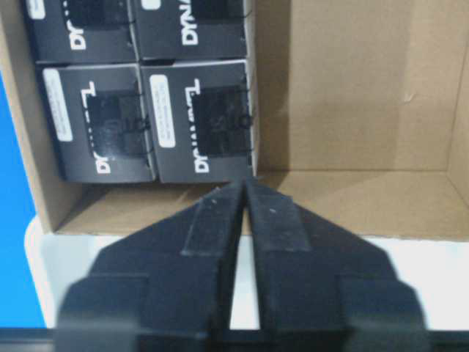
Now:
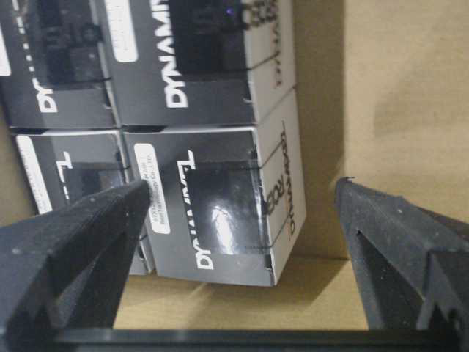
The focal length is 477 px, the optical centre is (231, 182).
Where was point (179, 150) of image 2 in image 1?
[187, 79]
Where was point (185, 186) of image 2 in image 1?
[190, 108]
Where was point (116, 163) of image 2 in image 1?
[134, 90]
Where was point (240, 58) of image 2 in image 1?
[240, 8]
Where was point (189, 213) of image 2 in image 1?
[192, 128]
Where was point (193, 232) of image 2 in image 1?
[194, 143]
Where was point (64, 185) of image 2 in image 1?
[86, 110]
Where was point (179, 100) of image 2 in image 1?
[191, 39]
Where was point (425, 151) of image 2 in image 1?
[345, 85]
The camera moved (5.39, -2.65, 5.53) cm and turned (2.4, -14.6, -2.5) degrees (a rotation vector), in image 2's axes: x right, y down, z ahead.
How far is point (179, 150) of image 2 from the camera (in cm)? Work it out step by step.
Same point in image 1: (187, 79)
Lens distortion: small
Corrected for the turn = (187, 79) rotated by (-2.4, 14.6, 2.5) degrees = (313, 100)
Shift in x = 313 − 179 = 134 px
Pixels from centre = 313 − 231 = 82 px
Depth = (focal length × move right − pixels from centre × move ahead) ÷ shift = (477 × 5.39 − 82 × 5.53) ÷ 134 = (2571.03 − 453.46) ÷ 134 = 2117.57 ÷ 134 = 15.8 cm
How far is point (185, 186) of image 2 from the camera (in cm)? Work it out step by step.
Same point in image 1: (190, 108)
Lens distortion: small
Corrected for the turn = (190, 108) rotated by (-2.4, 14.6, 2.5) degrees = (315, 129)
Shift in x = 315 − 185 = 130 px
Pixels from centre = 315 − 231 = 84 px
Depth = (focal length × move right − pixels from centre × move ahead) ÷ shift = (477 × 5.39 − 84 × 5.53) ÷ 130 = (2571.03 − 464.52) ÷ 130 = 2106.51 ÷ 130 = 16.2 cm
